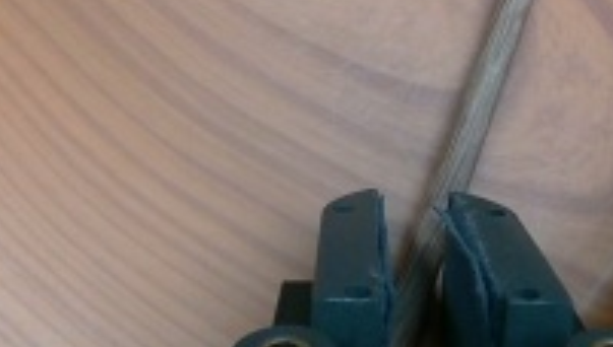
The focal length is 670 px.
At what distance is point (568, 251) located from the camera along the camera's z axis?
115mm

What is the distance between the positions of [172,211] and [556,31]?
3.16 inches

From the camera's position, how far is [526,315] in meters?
0.070

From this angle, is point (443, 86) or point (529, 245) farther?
point (443, 86)

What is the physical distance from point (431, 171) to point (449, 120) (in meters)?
0.011

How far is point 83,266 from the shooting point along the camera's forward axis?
0.112 meters

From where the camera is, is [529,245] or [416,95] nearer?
[529,245]

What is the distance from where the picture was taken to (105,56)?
12.4 centimetres

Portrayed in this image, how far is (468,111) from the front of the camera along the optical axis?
0.401 feet

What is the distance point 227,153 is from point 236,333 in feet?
0.103

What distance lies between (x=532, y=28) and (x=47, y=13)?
0.297 ft

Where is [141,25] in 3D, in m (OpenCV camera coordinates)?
(-0.030, -0.027, 0.126)

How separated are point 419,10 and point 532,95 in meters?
0.027

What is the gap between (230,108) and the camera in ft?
0.399

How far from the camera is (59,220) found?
11.5cm

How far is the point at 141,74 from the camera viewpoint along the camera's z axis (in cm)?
12.3

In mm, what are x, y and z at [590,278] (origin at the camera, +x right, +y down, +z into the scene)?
(51, 19, 114)

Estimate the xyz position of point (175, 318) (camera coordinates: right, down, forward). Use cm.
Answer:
(-2.2, 2.4, 11.0)

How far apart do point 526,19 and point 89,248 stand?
0.298 feet

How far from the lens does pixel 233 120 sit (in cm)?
12.1

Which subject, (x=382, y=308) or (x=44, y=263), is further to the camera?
(x=44, y=263)
